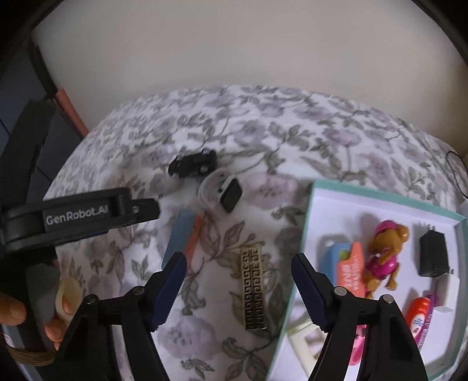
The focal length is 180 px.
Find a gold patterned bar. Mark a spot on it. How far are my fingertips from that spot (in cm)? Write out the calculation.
Where the fingertips would meet: pixel (238, 256), depth ≈ 12.9 cm
Gold patterned bar: pixel (254, 289), depth ≈ 14.9 cm
Ahead = object depth − fingertip depth = 14.9 − 12.9 = 2.0 cm
Right of the fingertips ≈ 1.4 cm
Down from the fingertips ≈ 3.7 cm
Total distance = √(ahead² + right² + down²) = √(2.0² + 1.4² + 3.7²) = 4.4 cm
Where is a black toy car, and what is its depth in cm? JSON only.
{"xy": [193, 166], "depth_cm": 22.9}
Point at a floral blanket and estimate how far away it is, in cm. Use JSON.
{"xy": [263, 123], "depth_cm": 28.0}
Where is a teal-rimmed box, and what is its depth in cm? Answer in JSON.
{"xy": [317, 219], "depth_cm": 18.0}
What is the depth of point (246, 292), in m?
0.148
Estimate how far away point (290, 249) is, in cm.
17.4
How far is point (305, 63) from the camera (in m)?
0.280
